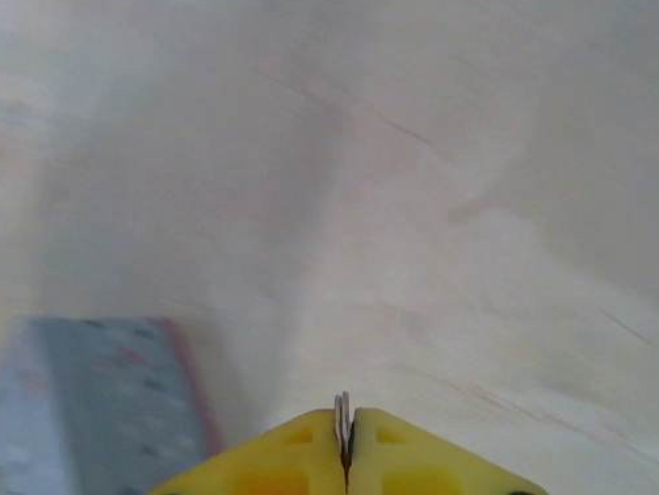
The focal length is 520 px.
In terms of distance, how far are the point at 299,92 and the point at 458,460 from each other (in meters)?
0.199

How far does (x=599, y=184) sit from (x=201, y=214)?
7.77 inches

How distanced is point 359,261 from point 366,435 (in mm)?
133

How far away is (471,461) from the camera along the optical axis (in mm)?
72

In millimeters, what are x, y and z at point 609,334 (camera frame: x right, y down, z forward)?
(83, 26, 151)

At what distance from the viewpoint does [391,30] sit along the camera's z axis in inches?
8.21

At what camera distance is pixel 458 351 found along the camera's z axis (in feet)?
0.595

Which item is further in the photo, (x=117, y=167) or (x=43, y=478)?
(x=117, y=167)

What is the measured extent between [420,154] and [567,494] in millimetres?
124

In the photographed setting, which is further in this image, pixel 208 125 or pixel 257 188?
pixel 208 125

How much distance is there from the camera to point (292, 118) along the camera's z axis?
0.793 ft

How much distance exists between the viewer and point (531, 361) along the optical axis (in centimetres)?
16.5

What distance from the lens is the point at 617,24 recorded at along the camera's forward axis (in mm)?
155

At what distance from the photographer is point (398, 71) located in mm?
205

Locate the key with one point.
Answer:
(343,416)

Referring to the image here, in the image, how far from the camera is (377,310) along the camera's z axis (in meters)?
0.204

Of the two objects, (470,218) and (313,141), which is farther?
(313,141)

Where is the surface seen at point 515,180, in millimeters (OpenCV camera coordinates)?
(63, -23, 172)
